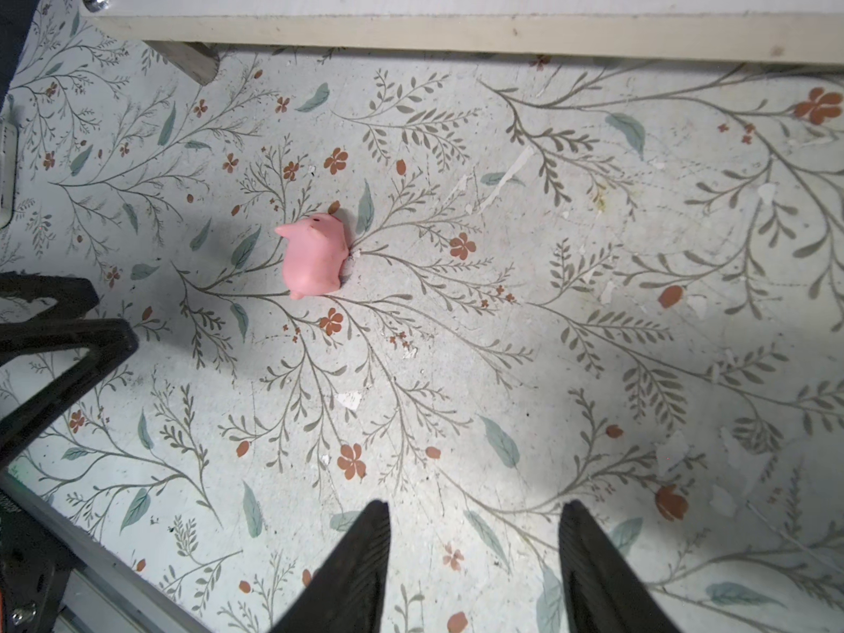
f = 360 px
Lining the jaws up with the pink pig requires a translation of 3.2 inches left and 1.1 inches up.
Only counting the approach direction, the pink pig is forward of the fingertip plane by 4.9 inches.
